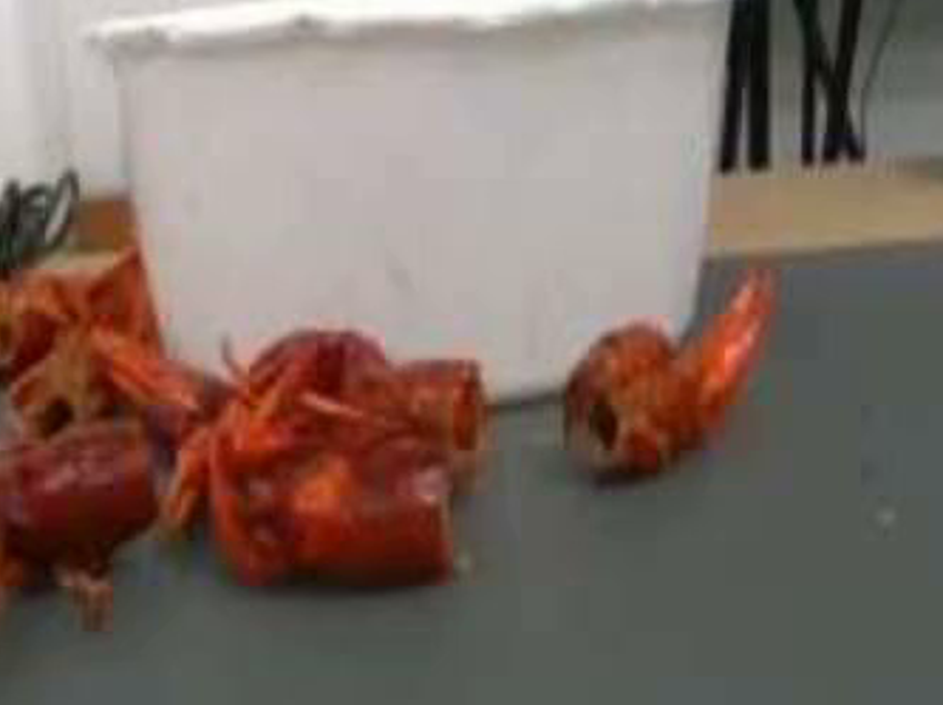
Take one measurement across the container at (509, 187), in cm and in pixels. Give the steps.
Actual size: about 17.7 cm
Edges: (138, 218), (711, 171)
Apparent size = sqrt((711 - 138)^2 + (218 - 171)^2) = 575 px
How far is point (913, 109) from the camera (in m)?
2.62
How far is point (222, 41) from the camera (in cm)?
38.5
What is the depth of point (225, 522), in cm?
31.9
